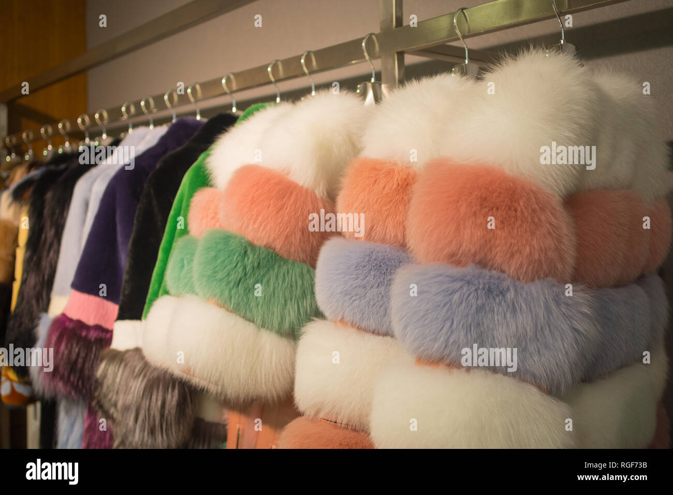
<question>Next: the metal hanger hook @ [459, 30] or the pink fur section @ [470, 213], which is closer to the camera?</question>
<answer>the pink fur section</answer>
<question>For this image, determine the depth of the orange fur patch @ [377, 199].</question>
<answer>44.3 inches</answer>
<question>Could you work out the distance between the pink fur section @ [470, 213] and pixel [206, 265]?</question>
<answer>19.2 inches</answer>
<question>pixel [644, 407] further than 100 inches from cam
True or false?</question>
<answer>false</answer>
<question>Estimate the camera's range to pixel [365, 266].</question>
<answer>44.5 inches</answer>
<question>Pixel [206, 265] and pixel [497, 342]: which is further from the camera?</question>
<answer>pixel [206, 265]</answer>
